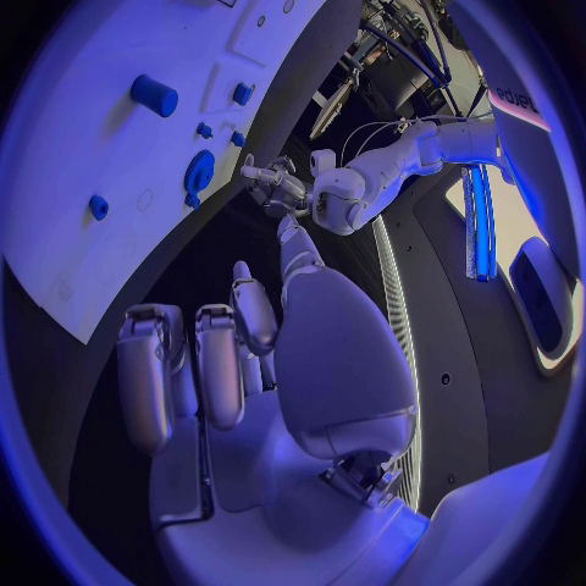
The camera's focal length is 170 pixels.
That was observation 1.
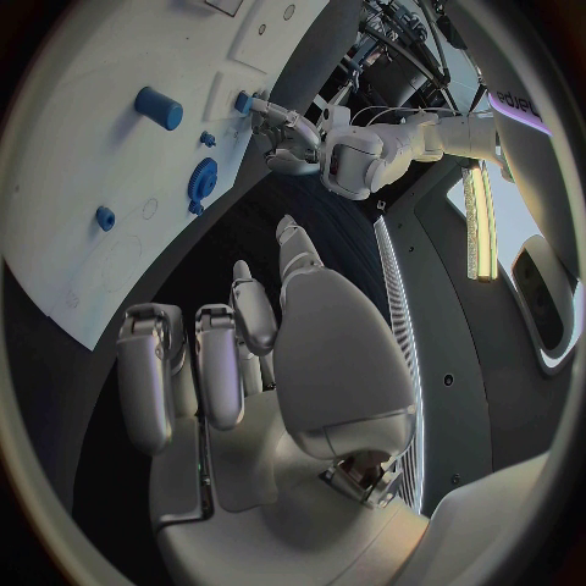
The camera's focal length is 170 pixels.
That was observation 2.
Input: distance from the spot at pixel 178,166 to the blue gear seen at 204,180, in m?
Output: About 0.055 m apart.
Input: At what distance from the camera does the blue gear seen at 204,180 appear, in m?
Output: 0.209 m or so.
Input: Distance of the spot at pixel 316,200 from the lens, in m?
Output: Approximately 1.532 m.
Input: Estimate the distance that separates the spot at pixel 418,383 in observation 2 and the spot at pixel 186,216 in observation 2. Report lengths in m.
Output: 1.771 m or so.
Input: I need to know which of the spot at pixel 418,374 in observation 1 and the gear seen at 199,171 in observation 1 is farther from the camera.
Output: The spot at pixel 418,374 in observation 1 is farther.
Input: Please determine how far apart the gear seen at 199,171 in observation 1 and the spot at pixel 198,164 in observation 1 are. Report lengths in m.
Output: 0.011 m
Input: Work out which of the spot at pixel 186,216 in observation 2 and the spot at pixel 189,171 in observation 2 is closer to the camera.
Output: Looks like the spot at pixel 189,171 in observation 2.
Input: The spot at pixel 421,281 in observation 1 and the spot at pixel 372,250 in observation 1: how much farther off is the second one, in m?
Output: Estimated 0.702 m.
